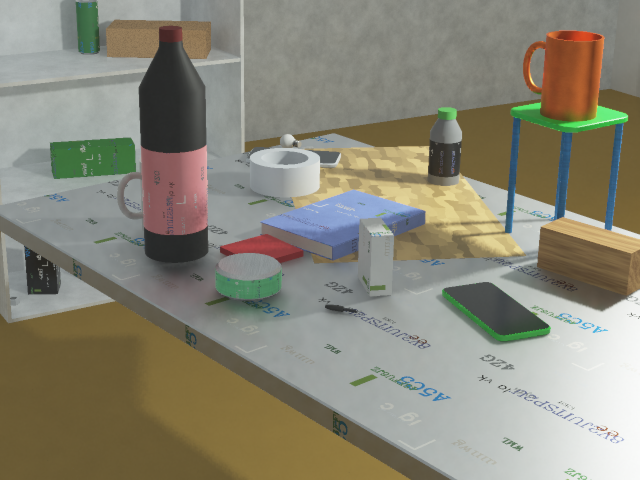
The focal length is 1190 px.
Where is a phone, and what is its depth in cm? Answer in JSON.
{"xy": [496, 311], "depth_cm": 145.7}
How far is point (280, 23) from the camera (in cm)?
424.8
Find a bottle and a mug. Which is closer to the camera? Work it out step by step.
Bottle: pixel (445, 149), depth ≈ 192.0 cm
Mug: pixel (568, 74), depth ≈ 160.0 cm
Comparison: 160.0 < 192.0
Closer to the camera: mug
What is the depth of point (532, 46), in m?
1.658
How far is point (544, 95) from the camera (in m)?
1.637
